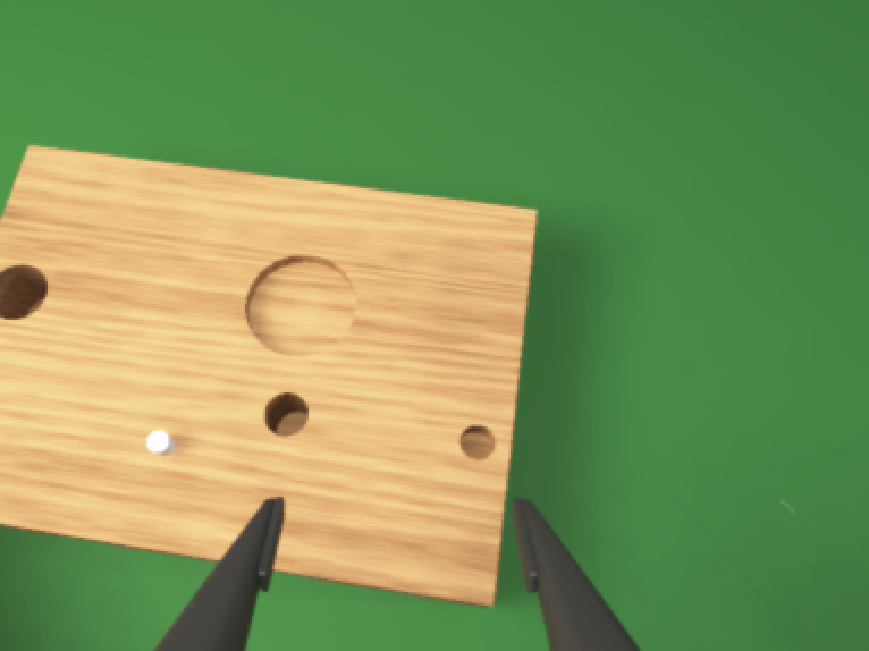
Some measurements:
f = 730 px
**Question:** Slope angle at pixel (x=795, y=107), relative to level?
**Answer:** 0 degrees

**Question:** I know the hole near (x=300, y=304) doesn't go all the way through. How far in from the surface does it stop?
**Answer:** 0.6cm

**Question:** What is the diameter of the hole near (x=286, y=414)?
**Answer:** 1.5cm

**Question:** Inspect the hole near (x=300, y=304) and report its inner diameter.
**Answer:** 3.9cm

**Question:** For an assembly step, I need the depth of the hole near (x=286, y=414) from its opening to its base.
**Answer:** 2.5cm

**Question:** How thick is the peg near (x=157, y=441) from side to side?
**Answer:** 0.7cm

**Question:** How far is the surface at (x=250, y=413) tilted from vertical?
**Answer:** 90 degrees

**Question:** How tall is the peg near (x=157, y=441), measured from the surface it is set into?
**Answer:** 0.7cm

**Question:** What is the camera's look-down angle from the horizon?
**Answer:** 68 degrees

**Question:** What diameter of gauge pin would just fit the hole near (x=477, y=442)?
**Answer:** 1.2cm

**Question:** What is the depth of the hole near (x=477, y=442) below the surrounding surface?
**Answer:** 1.0cm

